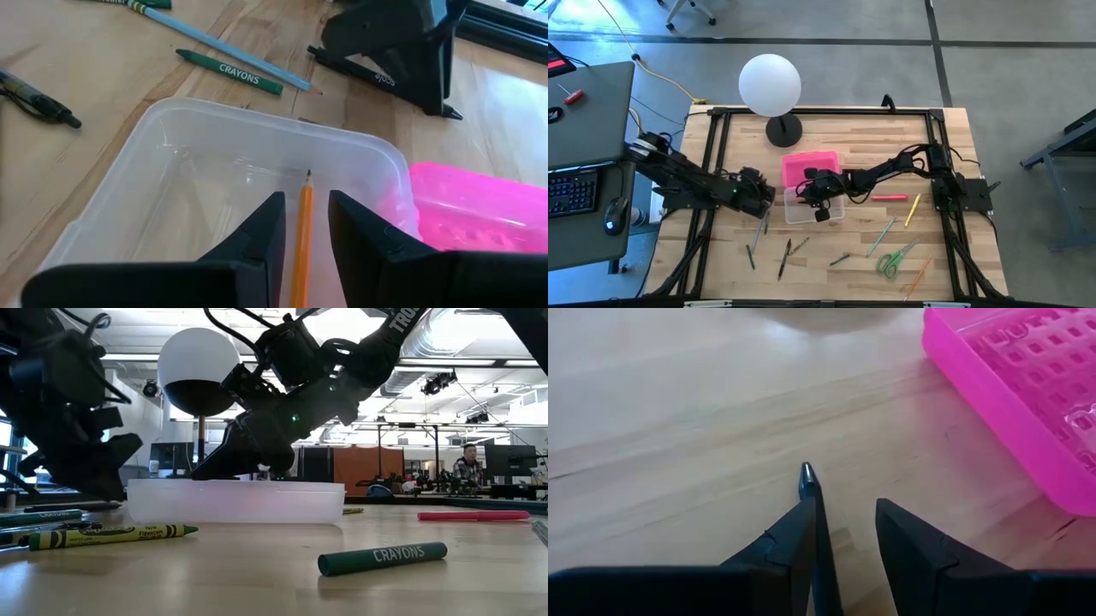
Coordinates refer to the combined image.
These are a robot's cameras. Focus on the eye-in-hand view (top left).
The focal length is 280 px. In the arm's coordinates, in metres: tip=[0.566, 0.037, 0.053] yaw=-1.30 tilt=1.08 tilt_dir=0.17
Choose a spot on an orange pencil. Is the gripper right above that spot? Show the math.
Orange pencil: at (301, 231)
Where the gripper would land: (283, 247)
Offset right in the image ≈ 0.008 m
Offset up in the image ≈ 0.007 m
Image right, in the arm's axes = (cos(yaw), sin(yaw)) = (cos(-1.30), sin(-1.30)) = (0.267, -0.964)
Image up, in the arm's axes = (-sin(yaw), cos(yaw)) = (0.964, 0.267)
Move = offset right × image right + offset up × image up = 0.008 × (0.267, -0.964) + 0.007 × (0.964, 0.267) = (0.009, -0.006) m
Target = tip + move = (0.566, 0.037) + (0.009, -0.006) = (0.575, 0.031) m
Length of the move = √(0.009² + (-0.006)²) = 0.011 m
Lined up (within 0.02 m)? 0.011 < 0.02, so yes
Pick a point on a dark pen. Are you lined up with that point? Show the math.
Dark pen: at (38, 101)
Where the gripper would land: (283, 247)
Offset right in the image ≈ -0.145 m
Offset up in the image ≈ 0.068 m
Image right, in the arm's axes = (cos(yaw), sin(yaw)) = (cos(-1.30), sin(-1.30)) = (0.267, -0.964)
Image up, in the arm's axes = (-sin(yaw), cos(yaw)) = (0.964, 0.267)
Move = offset right × image right + offset up × image up = -0.145 × (0.267, -0.964) + 0.068 × (0.964, 0.267) = (0.027, 0.158) m
Target = tip + move = (0.566, 0.037) + (0.027, 0.158) = (0.593, 0.195) m
Length of the move = √(0.027² + 0.158²) = 0.160 m
Lined up (within 0.02 m)? 0.160 ≥ 0.02, so no
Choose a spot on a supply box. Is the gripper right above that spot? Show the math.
Supply box: at (171, 128)
Where the gripper would land: (283, 247)
Offset right in the image ≈ -0.066 m
Offset up in the image ≈ 0.051 m
Image right, in the arm's axes = (cos(yaw), sin(yaw)) = (cos(-1.30), sin(-1.30)) = (0.267, -0.964)
Image up, in the arm's axes = (-sin(yaw), cos(yaw)) = (0.964, 0.267)
Move = offset right × image right + offset up × image up = -0.066 × (0.267, -0.964) + 0.051 × (0.964, 0.267) = (0.032, 0.077) m
Target = tip + move = (0.566, 0.037) + (0.032, 0.077) = (0.598, 0.114) m
Length of the move = √(0.032² + 0.077²) = 0.083 m
Lined up (within 0.02 m)? 0.083 ≥ 0.02, so no
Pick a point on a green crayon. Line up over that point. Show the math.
Green crayon: at (228, 70)
Where the gripper would land: (283, 247)
Offset right in the image ≈ -0.044 m
Offset up in the image ≈ 0.127 m
Image right, in the arm's axes = (cos(yaw), sin(yaw)) = (cos(-1.30), sin(-1.30)) = (0.267, -0.964)
Image up, in the arm's axes = (-sin(yaw), cos(yaw)) = (0.964, 0.267)
Move = offset right × image right + offset up × image up = -0.044 × (0.267, -0.964) + 0.127 × (0.964, 0.267) = (0.111, 0.076) m
Target = tip + move = (0.566, 0.037) + (0.111, 0.076) = (0.677, 0.113) m
Length of the move = √(0.111² + 0.076²) = 0.135 m
Lined up before the move (within 0.02 m)? 0.135 ≥ 0.02, so no
